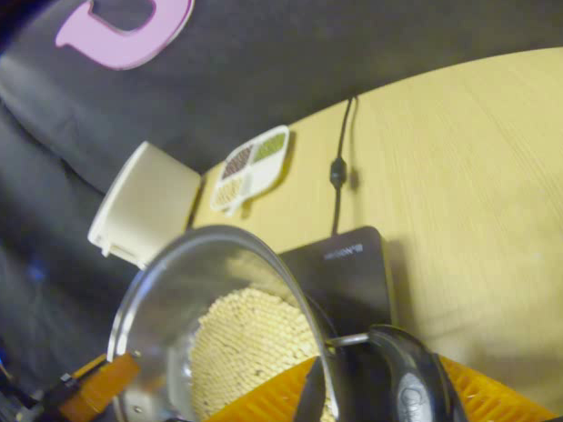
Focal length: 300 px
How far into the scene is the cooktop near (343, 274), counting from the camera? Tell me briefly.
It's 20.3 centimetres away.
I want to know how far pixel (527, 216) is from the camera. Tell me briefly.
Close to 18.0 centimetres.
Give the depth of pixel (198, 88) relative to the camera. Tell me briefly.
About 46.2 centimetres.
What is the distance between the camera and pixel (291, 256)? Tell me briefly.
It's about 24.8 centimetres away.
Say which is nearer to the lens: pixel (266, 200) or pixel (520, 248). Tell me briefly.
The closer one is pixel (520, 248).
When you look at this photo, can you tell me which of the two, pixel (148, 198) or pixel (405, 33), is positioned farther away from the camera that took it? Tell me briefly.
Pixel (148, 198), it's more distant.
